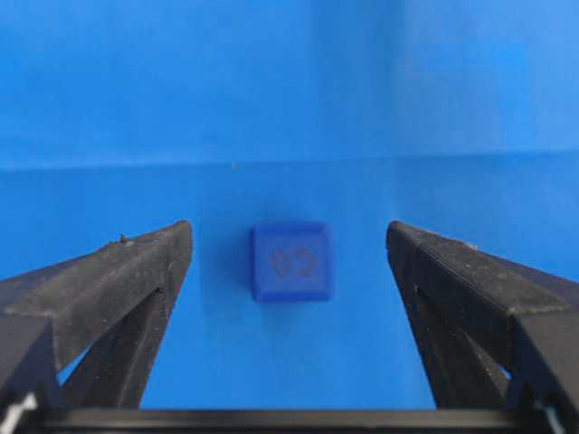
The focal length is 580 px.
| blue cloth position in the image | (289, 90) |
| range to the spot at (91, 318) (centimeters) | 10.1 |
